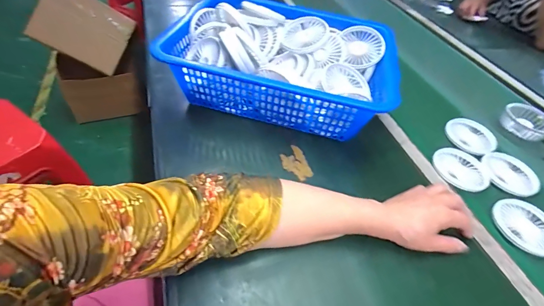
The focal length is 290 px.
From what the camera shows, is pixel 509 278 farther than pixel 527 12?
No

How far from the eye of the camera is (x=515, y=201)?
441 millimetres

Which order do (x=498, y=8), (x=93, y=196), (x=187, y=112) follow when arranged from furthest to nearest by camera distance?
(x=498, y=8)
(x=187, y=112)
(x=93, y=196)

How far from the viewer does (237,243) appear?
1.045ft

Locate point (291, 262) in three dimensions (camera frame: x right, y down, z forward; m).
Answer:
(0.024, 0.131, 0.340)

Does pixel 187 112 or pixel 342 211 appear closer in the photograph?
pixel 342 211

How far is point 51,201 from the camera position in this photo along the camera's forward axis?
19.8 cm

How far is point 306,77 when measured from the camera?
0.498 metres

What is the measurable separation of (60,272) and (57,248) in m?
0.017

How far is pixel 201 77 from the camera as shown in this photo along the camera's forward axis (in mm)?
446

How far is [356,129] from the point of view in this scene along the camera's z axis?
1.534 feet

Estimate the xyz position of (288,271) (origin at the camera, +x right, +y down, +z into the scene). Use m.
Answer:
(0.019, 0.139, 0.334)

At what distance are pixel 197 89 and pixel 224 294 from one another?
0.315 m

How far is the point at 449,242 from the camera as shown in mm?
361

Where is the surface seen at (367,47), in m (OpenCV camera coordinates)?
(0.179, -0.196, 0.533)

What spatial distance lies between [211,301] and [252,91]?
11.44 inches

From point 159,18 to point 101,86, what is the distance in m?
0.659

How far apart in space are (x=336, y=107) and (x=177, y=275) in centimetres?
30.5

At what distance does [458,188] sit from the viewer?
1.533 ft

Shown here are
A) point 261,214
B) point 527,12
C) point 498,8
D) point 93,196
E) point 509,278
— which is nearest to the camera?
point 93,196

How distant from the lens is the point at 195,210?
28.7cm

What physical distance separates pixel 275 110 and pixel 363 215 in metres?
0.218

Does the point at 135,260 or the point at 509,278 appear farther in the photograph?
the point at 509,278
